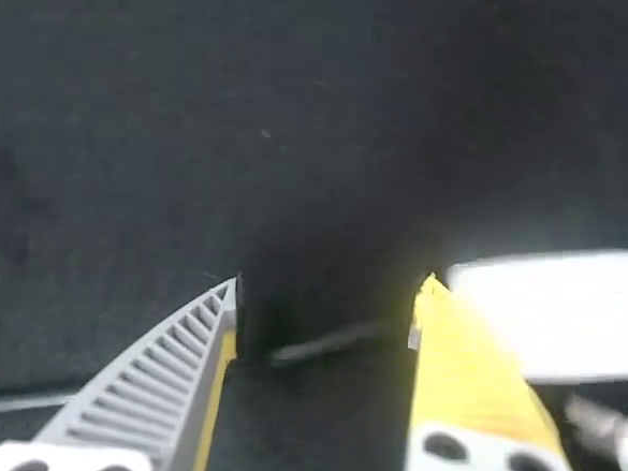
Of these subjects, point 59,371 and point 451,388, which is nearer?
point 451,388

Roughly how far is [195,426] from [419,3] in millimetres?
132

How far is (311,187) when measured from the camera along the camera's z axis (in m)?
0.142

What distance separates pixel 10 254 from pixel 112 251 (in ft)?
0.091

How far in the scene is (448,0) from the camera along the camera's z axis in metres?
0.150

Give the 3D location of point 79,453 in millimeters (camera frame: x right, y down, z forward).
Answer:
(-34, 32, 71)

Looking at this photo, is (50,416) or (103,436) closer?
(103,436)

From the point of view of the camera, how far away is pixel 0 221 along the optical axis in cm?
13.3

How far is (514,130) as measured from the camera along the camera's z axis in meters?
0.150

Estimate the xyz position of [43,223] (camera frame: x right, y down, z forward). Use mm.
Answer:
(-76, -3, 134)

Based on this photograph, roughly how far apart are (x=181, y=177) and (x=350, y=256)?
0.054 metres

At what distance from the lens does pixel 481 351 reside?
9.7 centimetres

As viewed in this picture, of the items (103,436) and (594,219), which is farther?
(594,219)

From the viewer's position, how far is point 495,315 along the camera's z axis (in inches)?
5.11

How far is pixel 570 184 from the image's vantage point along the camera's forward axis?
0.494 ft

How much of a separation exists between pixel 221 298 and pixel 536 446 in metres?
0.075

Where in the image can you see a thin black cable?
[326, 342]

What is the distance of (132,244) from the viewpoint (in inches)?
5.36
